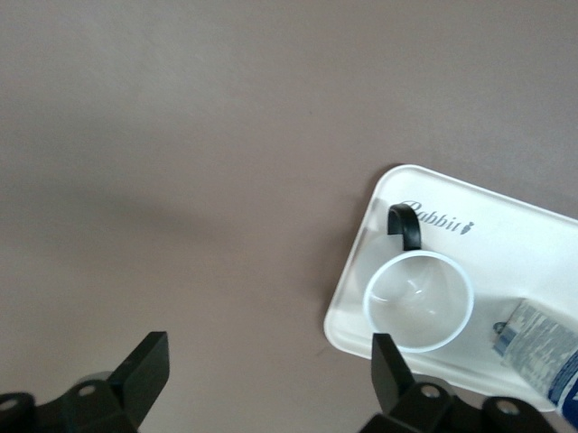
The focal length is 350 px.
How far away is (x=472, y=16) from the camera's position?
1.099 ft

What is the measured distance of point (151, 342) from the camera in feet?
0.451

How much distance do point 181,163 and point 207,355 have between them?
0.745 ft

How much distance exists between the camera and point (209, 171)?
14.61 inches

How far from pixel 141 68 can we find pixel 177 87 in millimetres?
41

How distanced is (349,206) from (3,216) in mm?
384

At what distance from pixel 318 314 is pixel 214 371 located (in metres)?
0.145

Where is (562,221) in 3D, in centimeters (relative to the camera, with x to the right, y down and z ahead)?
(28.9, 0.1, 37.1)

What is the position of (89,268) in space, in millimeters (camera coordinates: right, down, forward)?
(-231, 55, 396)

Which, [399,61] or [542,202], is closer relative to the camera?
[399,61]

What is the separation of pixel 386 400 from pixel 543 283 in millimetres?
356

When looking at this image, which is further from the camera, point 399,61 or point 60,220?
point 60,220

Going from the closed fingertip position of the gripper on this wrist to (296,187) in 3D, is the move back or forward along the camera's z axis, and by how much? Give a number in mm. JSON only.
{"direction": "forward", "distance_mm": 208}

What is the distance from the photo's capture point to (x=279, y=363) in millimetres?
416

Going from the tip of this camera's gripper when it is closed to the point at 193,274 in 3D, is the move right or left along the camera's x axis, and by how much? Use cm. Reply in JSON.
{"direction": "left", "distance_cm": 10.1}

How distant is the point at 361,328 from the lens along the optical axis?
39.7cm

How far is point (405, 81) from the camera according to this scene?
13.72 inches

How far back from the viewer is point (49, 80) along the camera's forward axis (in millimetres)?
356

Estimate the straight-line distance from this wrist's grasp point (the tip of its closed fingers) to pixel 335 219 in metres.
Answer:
0.231

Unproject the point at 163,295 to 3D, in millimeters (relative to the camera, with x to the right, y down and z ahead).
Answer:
(-148, 87, 401)

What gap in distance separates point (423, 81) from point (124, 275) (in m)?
0.384

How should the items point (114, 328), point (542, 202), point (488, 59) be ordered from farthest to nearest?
point (114, 328) > point (542, 202) > point (488, 59)

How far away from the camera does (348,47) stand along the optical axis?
343 mm

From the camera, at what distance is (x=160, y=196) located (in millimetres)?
378

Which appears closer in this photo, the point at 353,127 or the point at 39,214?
the point at 353,127

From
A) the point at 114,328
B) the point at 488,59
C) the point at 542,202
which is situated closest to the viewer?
the point at 488,59

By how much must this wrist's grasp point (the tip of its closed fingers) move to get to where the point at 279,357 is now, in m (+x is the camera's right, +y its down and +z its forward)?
(-0.004, 0.101, 0.250)
